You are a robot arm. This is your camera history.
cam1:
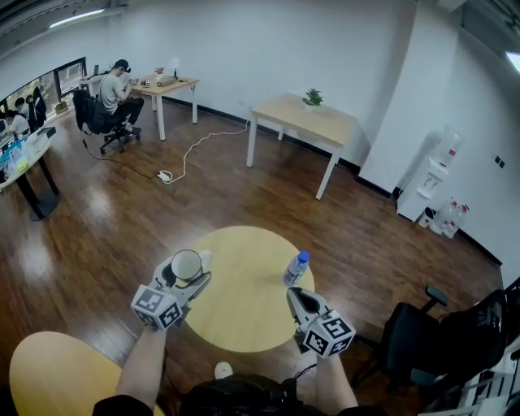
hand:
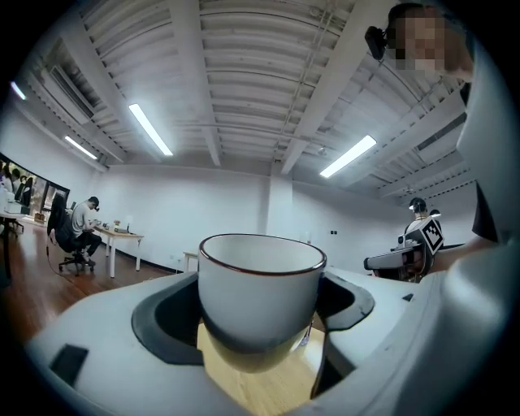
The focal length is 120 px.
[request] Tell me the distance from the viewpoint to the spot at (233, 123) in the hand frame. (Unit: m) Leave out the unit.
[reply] 1.80
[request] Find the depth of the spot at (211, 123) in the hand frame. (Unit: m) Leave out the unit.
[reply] 1.63
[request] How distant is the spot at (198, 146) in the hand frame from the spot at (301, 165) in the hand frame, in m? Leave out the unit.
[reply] 2.37
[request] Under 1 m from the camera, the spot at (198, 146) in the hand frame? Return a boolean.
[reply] False
